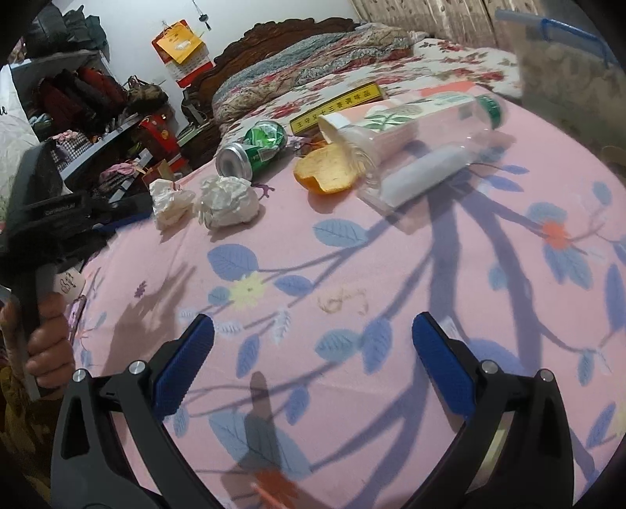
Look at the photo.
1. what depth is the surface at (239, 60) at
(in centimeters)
161.5 centimeters
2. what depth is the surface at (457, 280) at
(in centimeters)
12.2 centimeters
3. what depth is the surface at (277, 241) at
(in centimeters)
20.1 centimeters
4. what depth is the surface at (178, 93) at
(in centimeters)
169.2 centimeters
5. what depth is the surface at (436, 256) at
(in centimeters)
13.7 centimeters
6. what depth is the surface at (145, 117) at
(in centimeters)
149.6 centimeters
